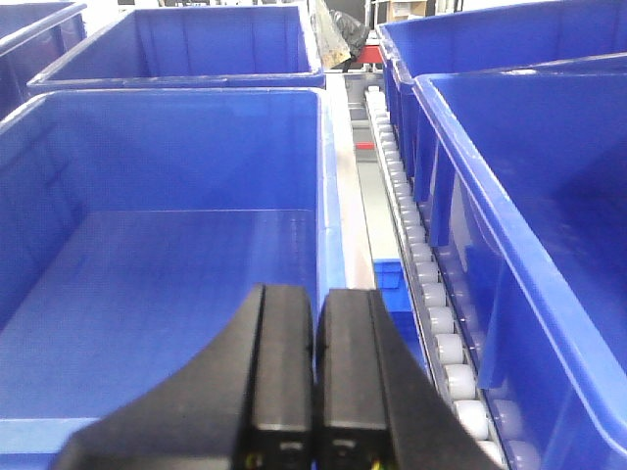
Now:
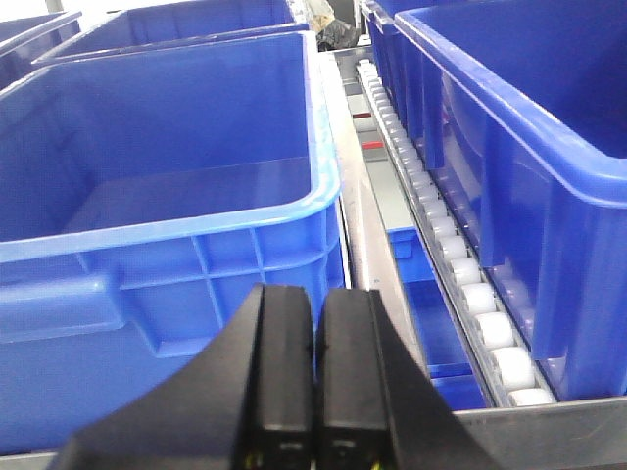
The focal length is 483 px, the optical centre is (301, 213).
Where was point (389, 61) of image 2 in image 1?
[402, 115]
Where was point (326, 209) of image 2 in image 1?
hidden
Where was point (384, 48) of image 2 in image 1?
[398, 102]
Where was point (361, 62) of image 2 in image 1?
[370, 88]
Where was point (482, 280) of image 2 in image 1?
[477, 392]
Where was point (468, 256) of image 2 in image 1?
[465, 356]
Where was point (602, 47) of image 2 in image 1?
[622, 134]
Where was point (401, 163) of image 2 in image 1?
[402, 224]
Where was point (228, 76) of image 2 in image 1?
[235, 125]
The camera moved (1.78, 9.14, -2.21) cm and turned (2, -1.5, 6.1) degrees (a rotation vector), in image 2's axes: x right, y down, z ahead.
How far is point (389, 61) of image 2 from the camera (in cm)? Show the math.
Same point in image 1: (402, 115)
Lens distortion: small
Corrected for the turn = (402, 115) rotated by (-2, 1.5, -6.1) degrees = (404, 121)
Shift in y = 121 - 61 = 60 px
Pixels from centre = 121 - 213 = -92 px
Depth = (focal length · move down - pixels from centre · move ahead) / shift = (483 · 9.14 - (-92) · (-2.21)) / 60 = (4414.62 - 203.32) / 60 = 4211.3 / 60 = 70.2 cm
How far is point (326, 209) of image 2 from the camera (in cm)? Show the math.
Same point in image 1: hidden, so can't triangulate
Depth ≈ 22.5 cm
